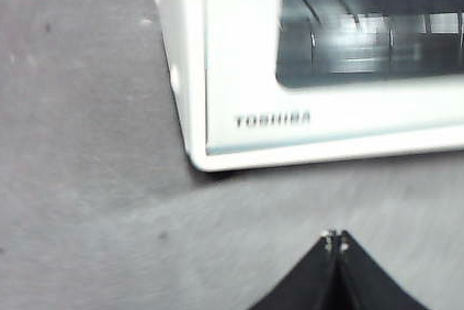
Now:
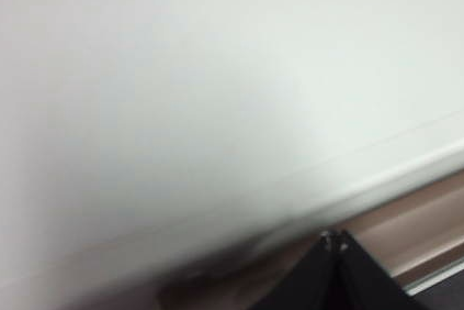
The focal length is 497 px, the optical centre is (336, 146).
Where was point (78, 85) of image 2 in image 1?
out of view
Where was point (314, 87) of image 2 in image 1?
out of view
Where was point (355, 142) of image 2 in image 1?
out of view
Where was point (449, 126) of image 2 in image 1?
out of view
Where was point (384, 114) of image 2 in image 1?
out of view
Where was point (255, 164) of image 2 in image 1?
out of view
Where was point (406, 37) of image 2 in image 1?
out of view
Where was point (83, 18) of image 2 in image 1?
out of view
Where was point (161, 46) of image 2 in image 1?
out of view
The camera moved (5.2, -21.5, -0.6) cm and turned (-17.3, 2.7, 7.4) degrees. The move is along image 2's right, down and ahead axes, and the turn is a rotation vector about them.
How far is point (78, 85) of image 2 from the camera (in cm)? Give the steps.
Same point in image 1: out of view, so can't triangulate
Estimated depth ~ 17.5 cm
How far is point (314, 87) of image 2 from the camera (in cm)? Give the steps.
Same point in image 1: out of view, so can't triangulate
Estimated depth ~ 18.2 cm
